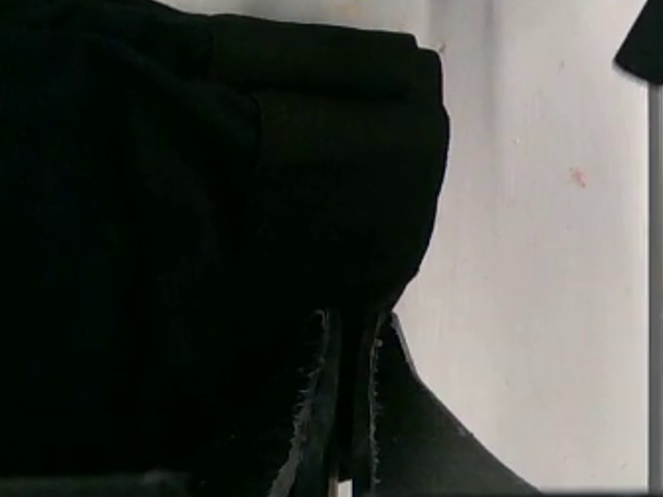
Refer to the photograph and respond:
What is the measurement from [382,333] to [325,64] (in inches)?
2.11

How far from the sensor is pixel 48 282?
12.6 centimetres

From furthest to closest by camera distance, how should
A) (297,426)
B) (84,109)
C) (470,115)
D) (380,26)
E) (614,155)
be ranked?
1. (614,155)
2. (470,115)
3. (380,26)
4. (84,109)
5. (297,426)

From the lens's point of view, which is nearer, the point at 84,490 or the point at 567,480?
the point at 84,490

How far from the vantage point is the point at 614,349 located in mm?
250

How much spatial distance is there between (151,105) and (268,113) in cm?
2.0

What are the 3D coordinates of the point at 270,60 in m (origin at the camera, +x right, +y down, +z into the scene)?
(-0.011, -0.035, 0.145)

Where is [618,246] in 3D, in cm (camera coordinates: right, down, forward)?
(9.7, -0.1, 25.4)

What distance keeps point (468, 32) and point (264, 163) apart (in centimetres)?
9.4

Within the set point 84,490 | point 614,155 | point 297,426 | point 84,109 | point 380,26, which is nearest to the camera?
point 84,490

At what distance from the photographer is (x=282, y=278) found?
144mm

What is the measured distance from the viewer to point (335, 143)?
143mm

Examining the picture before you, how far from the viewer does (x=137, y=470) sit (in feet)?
0.439

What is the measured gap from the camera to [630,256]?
25.9cm

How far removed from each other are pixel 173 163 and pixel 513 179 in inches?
4.50

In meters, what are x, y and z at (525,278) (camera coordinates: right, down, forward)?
(0.056, 0.008, 0.219)

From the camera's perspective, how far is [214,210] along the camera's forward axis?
13.8 cm

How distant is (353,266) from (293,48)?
43mm

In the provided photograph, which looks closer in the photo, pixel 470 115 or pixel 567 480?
pixel 470 115

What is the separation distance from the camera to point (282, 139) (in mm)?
139

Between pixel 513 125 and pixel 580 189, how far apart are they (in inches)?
1.53

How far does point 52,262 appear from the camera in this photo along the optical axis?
0.126 metres

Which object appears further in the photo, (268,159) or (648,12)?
(648,12)
